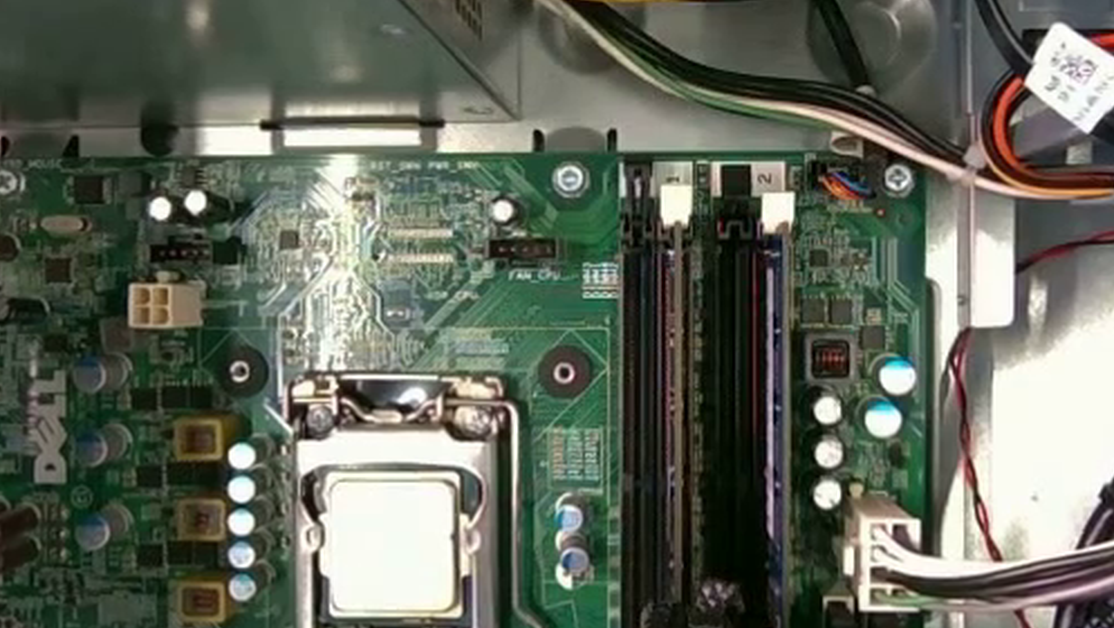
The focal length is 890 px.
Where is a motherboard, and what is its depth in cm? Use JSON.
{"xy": [317, 454], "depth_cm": 19.7}
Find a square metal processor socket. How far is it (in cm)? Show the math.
Pixel: (393, 521)
Endpoints: (390, 474), (390, 617)
Span in the image = 617 - 474 = 143 px
Real span ~ 3.2 cm
Depth = focal length * real span / span in the image = 890 * 3.2 / 143 = 19.9 cm
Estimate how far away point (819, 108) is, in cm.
19.4
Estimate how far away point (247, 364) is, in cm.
20.3
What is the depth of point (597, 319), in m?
0.20
